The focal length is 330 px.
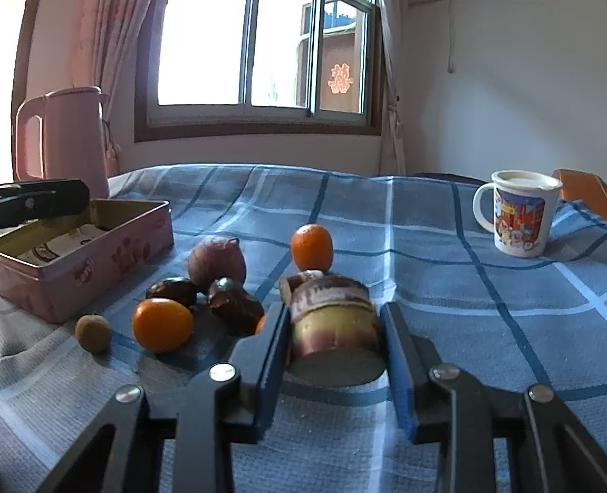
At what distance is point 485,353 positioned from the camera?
0.603ft

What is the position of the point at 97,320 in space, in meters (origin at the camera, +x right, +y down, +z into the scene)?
(-0.136, 0.050, 0.178)

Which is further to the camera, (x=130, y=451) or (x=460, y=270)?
(x=460, y=270)

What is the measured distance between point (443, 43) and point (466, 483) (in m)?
2.88

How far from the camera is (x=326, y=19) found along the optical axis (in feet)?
5.94

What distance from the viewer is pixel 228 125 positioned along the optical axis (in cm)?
147.9

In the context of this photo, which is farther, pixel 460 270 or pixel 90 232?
pixel 90 232

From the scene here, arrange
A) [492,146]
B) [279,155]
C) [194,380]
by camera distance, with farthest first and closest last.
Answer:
[492,146] → [279,155] → [194,380]

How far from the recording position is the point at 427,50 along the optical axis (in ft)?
7.22

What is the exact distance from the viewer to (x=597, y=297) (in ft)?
0.67

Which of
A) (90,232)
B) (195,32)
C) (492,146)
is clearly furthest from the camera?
(492,146)

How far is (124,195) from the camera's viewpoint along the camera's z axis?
55.6 centimetres

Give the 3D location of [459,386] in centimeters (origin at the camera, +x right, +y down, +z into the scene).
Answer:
(3.8, 3.6, 6.8)

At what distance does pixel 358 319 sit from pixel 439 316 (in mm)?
159

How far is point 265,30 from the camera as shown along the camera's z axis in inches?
60.87

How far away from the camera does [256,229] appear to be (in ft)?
1.32

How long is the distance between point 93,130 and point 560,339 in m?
0.70

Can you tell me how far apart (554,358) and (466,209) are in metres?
0.31

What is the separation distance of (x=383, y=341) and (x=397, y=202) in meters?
0.39

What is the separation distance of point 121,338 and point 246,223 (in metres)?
0.25

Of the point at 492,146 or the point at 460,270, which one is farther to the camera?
the point at 492,146

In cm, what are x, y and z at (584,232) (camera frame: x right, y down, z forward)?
(36.2, -1.3, 30.1)

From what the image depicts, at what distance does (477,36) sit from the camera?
186.0cm
